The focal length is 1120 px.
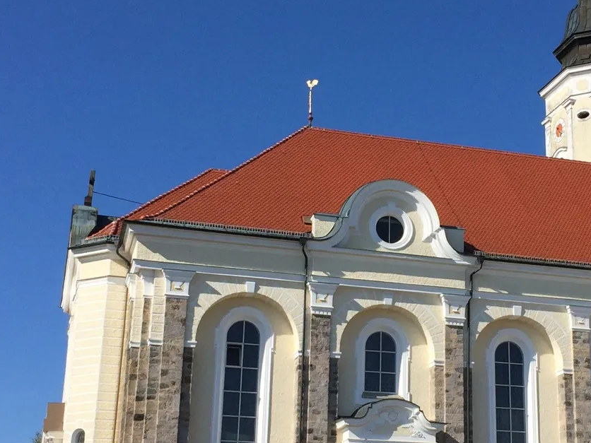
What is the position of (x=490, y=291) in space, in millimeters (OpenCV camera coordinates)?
(6107, 2192, 34535)

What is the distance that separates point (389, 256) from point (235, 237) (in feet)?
15.3

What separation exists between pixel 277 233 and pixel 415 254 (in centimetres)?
426

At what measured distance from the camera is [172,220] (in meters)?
32.4

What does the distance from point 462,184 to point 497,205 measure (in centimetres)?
150

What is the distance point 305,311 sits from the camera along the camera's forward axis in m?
32.8

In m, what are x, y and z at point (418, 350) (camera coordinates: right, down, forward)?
(3.74, 3.93, 33.66)

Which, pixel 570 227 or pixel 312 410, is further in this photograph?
pixel 570 227

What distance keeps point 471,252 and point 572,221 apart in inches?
205

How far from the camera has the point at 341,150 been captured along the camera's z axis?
124ft

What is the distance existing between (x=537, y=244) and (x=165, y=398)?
516 inches

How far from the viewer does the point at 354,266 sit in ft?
110

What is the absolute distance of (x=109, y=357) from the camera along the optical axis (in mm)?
33110

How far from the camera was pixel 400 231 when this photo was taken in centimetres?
3411

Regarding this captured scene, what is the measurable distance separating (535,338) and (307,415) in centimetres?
815

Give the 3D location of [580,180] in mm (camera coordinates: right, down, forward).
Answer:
(10513, -1523, 40622)

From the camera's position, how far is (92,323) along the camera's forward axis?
33.6 metres

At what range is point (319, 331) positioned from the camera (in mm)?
32462

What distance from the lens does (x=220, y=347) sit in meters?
32.4
